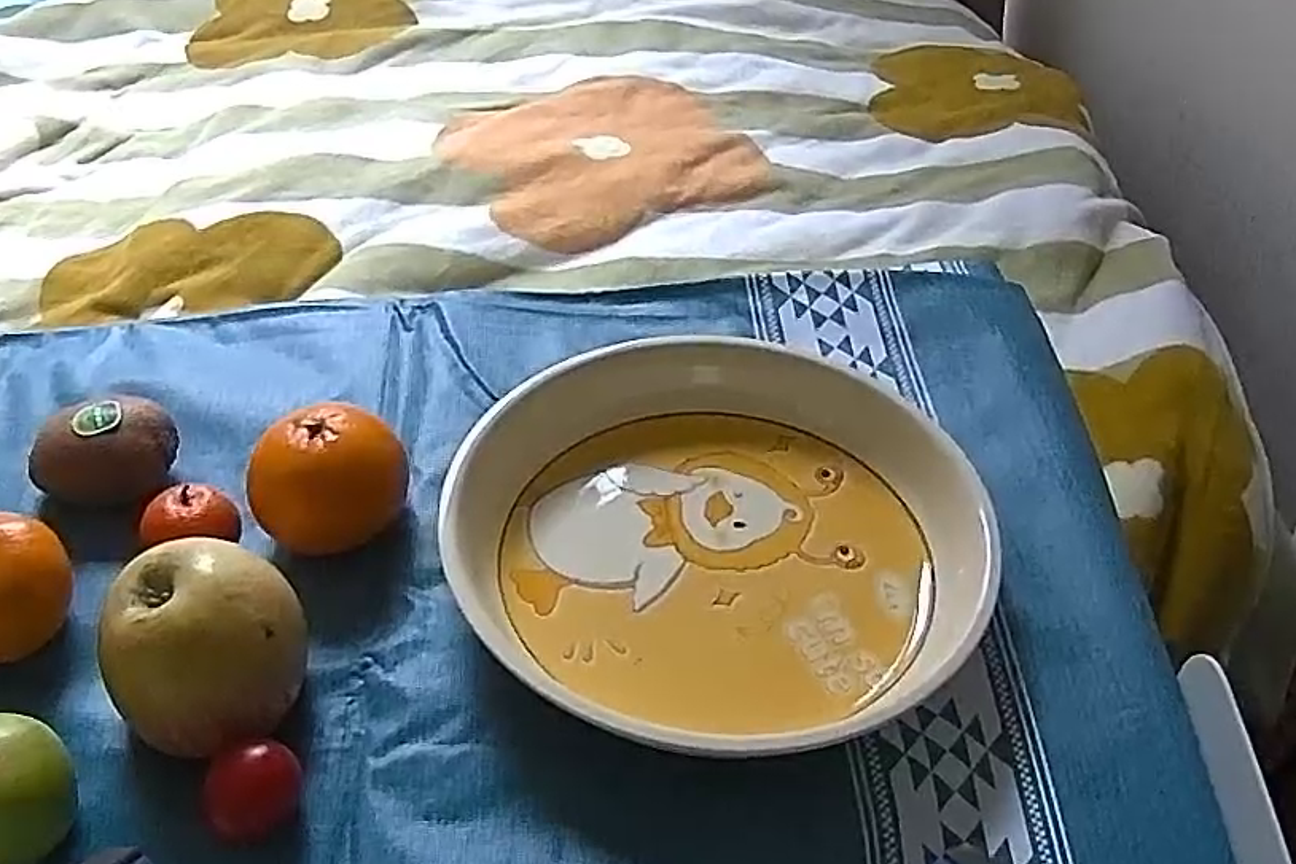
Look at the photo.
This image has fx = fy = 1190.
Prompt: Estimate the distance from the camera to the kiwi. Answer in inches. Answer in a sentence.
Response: It's about 18.3 inches away.

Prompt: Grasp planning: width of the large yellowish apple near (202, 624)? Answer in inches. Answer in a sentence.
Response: That'd be about 2.8 inches.

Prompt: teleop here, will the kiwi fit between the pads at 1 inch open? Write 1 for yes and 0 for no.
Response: 0

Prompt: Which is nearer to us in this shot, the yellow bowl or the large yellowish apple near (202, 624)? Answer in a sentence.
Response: That would be the large yellowish apple.

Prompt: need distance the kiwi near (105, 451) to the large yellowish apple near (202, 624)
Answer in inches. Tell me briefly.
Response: 5.3 inches

